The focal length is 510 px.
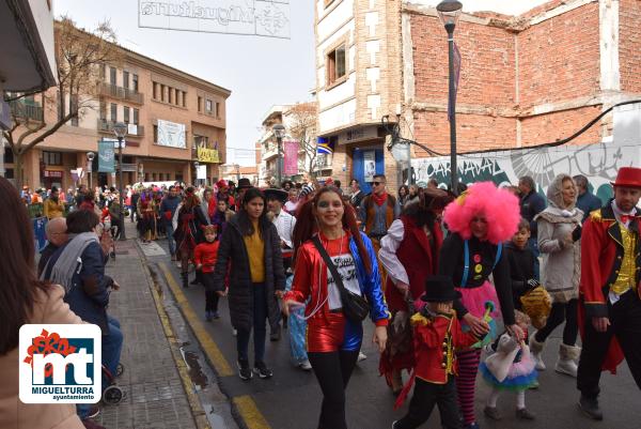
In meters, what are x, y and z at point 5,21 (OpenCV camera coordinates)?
(-4.27, -2.61, 6.86)

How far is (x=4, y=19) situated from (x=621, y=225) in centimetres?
764

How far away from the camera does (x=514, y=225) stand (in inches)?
140

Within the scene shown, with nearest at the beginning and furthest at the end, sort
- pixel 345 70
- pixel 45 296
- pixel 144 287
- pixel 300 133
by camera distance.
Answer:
pixel 45 296, pixel 144 287, pixel 345 70, pixel 300 133

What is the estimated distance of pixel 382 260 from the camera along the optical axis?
4125mm

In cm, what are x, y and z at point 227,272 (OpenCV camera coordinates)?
(-93, 58, 504)

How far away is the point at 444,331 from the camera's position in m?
3.24

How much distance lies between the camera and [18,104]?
2564 cm

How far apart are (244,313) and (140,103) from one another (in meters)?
46.4

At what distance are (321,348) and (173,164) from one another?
55.0 m

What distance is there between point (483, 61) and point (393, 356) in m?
16.2

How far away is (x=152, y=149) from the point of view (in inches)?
1912

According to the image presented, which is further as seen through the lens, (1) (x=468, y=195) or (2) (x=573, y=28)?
(2) (x=573, y=28)

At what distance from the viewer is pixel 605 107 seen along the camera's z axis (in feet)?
48.7

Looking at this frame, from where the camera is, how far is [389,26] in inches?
651

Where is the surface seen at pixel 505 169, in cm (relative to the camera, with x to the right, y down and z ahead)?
(436, -106, 1191)

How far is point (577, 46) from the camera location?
51.0ft

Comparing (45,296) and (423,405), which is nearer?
(45,296)

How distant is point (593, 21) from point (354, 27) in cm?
742

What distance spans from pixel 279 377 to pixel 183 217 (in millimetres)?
5594

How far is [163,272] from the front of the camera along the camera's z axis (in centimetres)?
1157

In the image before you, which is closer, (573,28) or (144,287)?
(144,287)

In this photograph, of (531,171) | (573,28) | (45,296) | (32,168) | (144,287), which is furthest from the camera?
(32,168)
